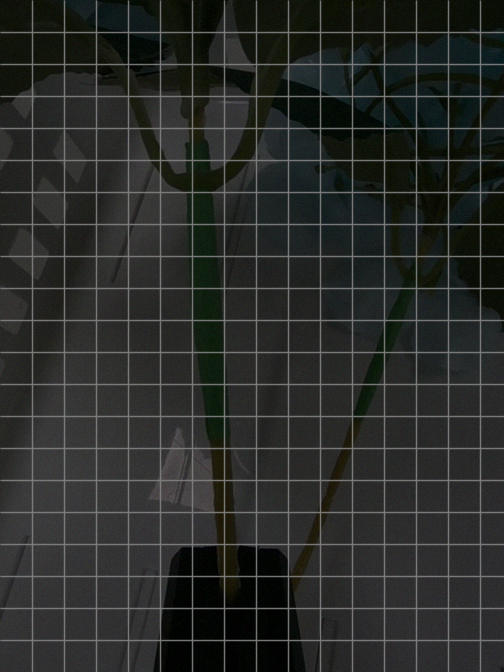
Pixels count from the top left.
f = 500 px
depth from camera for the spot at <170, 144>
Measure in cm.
About 24.1 cm

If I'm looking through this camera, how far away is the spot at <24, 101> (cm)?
About 18.4 cm

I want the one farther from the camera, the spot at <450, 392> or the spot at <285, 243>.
The spot at <285, 243>

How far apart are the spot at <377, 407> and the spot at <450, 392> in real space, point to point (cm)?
About 2.6 cm

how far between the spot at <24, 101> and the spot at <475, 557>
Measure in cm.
About 22.6 cm

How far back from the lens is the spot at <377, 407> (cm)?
About 17.9 cm

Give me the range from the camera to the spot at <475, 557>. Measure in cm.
About 15.8 cm

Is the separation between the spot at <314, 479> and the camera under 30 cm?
Yes

